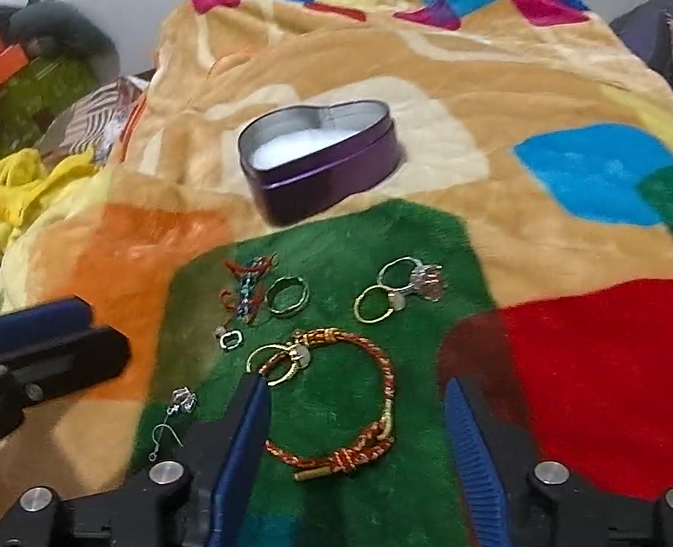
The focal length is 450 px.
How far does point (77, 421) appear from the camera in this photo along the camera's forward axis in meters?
0.163

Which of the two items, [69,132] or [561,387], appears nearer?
[561,387]

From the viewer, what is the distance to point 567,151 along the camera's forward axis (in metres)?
0.235

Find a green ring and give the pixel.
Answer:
(287, 295)

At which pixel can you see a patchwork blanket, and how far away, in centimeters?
[622,390], 12.9 centimeters

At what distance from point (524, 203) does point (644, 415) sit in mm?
122

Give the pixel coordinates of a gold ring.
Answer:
[279, 362]

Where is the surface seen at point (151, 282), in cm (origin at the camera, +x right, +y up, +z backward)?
(-9.3, -0.4, -21.4)

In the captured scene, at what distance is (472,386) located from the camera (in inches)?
4.39

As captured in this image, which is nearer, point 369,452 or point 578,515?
point 578,515

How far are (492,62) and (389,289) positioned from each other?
0.855ft

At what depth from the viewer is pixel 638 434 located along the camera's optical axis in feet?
0.386

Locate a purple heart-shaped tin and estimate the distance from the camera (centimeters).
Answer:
(319,156), 23.4 centimeters

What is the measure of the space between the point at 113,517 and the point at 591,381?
0.479ft

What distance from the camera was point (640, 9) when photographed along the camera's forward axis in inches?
39.82

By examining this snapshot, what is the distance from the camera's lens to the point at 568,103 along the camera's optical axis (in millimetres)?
263

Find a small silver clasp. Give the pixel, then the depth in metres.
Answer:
(230,338), 0.197 metres

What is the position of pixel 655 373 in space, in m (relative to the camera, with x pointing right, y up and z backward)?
(0.112, -0.035, -0.128)

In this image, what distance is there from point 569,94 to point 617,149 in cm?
7.8

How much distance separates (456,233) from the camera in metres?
0.196

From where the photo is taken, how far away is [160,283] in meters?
0.215

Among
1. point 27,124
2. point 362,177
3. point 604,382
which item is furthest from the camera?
point 27,124
